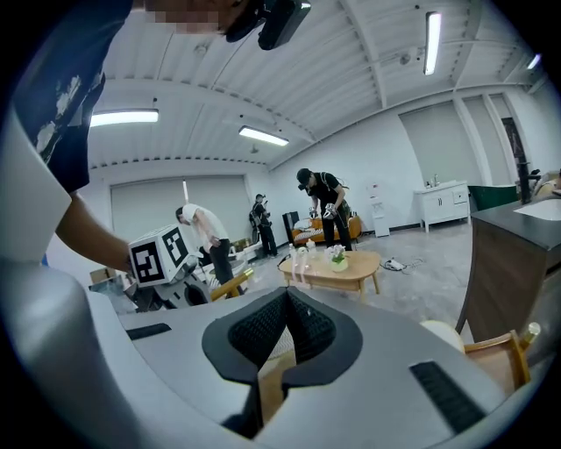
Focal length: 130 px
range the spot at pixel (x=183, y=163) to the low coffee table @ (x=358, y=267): 3.7 m
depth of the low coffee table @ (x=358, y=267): 0.9 m
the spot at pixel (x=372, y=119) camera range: 2.2 m
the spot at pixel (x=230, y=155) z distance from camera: 3.1 m
